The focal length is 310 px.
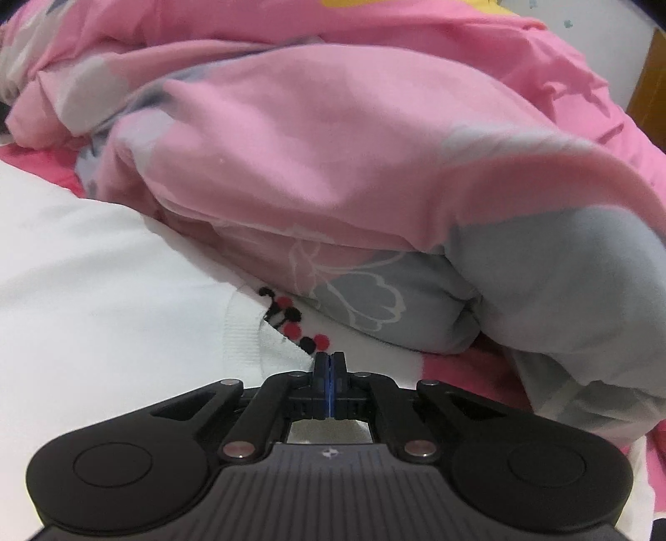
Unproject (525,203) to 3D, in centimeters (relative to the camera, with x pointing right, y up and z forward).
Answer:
(7.7, 3.3, 10.2)

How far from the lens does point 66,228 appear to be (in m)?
0.154

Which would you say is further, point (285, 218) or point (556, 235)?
point (285, 218)

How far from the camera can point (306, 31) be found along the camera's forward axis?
0.151 m

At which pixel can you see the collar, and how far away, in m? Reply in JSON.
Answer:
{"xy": [242, 331], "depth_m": 0.146}

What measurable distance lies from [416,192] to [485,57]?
0.125 m

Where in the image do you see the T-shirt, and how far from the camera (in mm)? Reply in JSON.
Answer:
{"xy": [104, 299], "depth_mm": 142}

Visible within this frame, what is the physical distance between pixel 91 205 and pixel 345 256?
0.185 meters

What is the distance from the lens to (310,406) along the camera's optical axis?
0.287 feet

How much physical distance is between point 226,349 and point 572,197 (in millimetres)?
164

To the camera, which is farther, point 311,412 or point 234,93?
point 234,93

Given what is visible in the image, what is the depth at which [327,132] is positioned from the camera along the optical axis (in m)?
0.117

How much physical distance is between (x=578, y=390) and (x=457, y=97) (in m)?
0.165

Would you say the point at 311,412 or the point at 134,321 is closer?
the point at 311,412

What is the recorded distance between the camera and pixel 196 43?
0.157 m

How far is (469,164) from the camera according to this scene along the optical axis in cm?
9.6

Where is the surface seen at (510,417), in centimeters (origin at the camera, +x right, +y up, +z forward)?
(4.7, -3.4, 6.7)

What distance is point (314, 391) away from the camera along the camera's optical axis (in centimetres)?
9.1

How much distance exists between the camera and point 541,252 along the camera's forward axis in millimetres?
109
